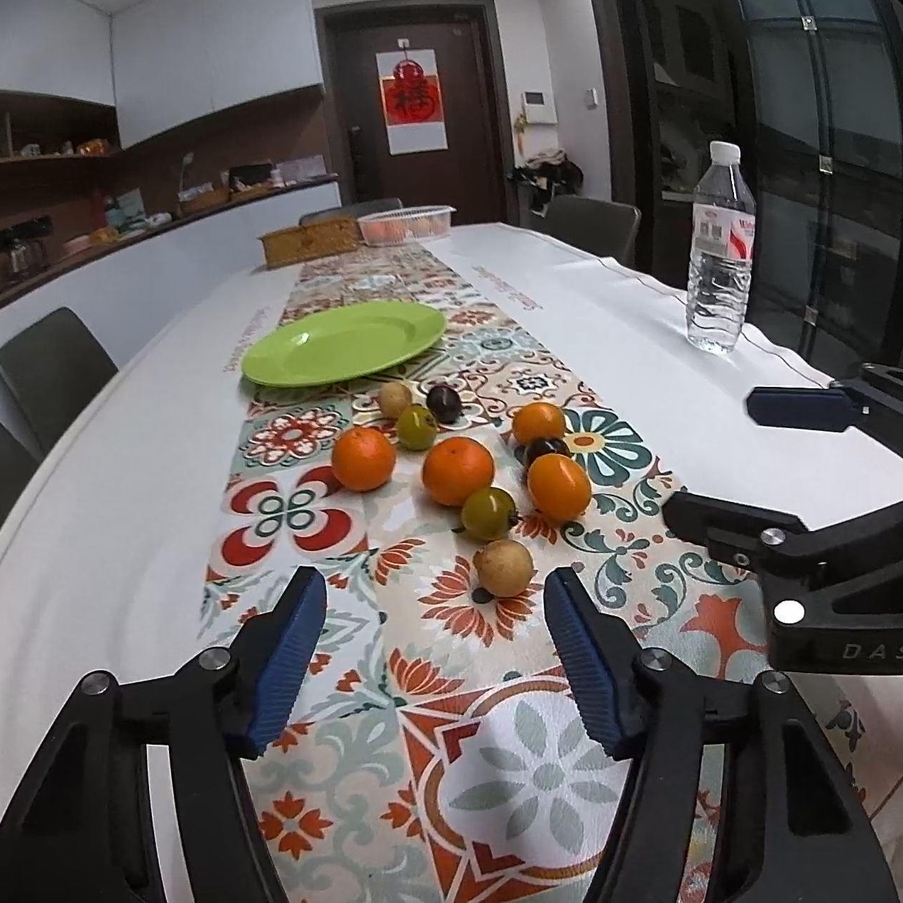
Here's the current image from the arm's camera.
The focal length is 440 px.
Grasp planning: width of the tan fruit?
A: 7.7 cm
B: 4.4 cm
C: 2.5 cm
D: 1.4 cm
C: 2.5 cm
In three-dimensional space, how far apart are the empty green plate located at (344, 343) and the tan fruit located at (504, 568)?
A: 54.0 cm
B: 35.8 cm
B: 35.8 cm
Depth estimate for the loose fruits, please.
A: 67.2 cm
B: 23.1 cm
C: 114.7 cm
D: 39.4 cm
B: 23.1 cm
